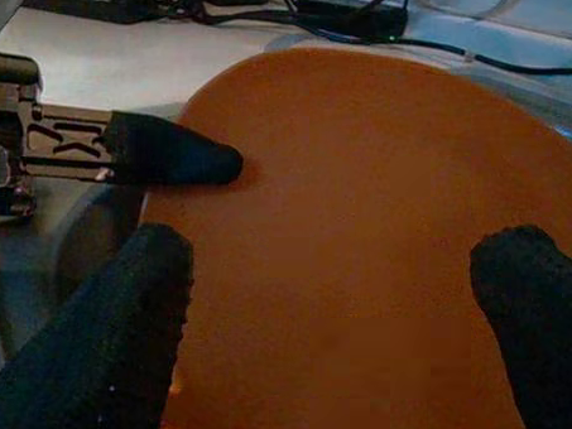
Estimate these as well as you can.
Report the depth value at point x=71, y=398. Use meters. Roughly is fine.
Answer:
0.06
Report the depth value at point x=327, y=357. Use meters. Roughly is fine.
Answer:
0.17
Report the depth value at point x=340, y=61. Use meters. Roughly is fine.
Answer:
0.22
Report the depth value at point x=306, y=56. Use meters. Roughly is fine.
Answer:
0.22
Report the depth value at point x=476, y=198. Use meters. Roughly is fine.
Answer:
0.21
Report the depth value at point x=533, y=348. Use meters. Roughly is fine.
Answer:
0.08
